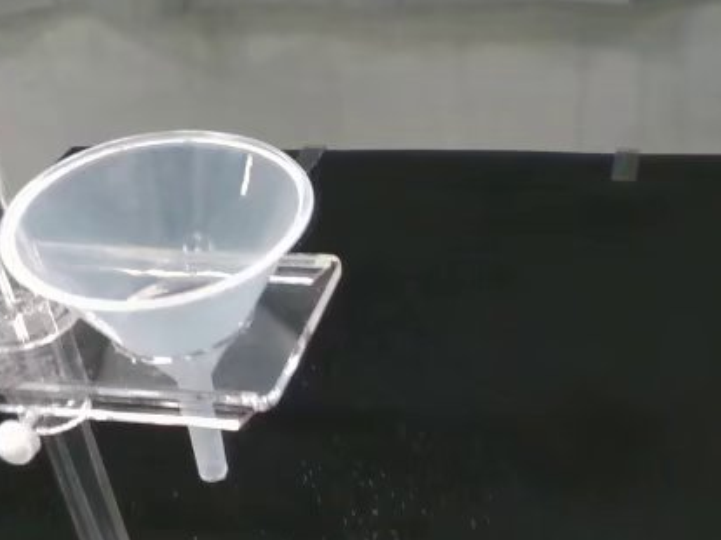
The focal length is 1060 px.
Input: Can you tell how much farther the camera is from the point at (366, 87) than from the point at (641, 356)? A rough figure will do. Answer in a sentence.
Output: The gap is 66 cm.
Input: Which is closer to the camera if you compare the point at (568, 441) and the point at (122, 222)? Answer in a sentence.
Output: The point at (122, 222) is nearer the lens.
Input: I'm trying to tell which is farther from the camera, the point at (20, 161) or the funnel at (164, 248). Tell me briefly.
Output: The point at (20, 161), I'd say.
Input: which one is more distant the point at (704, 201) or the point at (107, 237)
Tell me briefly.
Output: Looks like the point at (704, 201).
